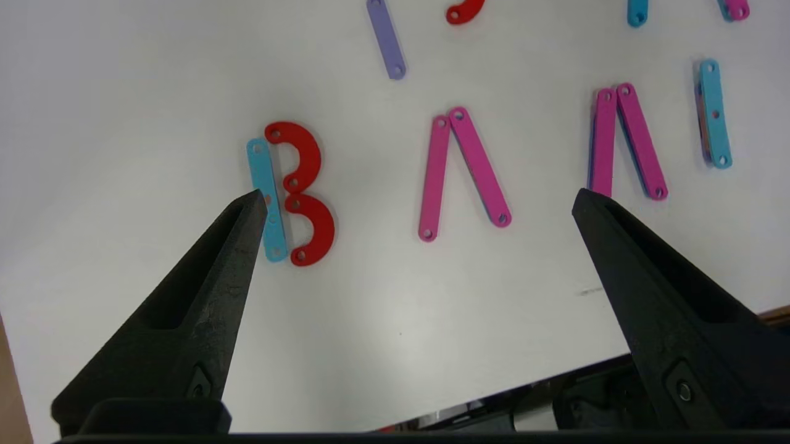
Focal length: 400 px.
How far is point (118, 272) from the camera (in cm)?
37.9
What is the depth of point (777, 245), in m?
0.43
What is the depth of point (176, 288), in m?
0.08
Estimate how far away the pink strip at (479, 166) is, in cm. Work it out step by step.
Actual span ~ 13.1 cm
Edges: (455, 108), (504, 226)
Span in pixels = sqrt((504 - 455)**2 + (226 - 108)**2) = 128 px
Distance = focal length * actual span / span in pixels = 400 * 13.1 / 128 = 40.9 cm
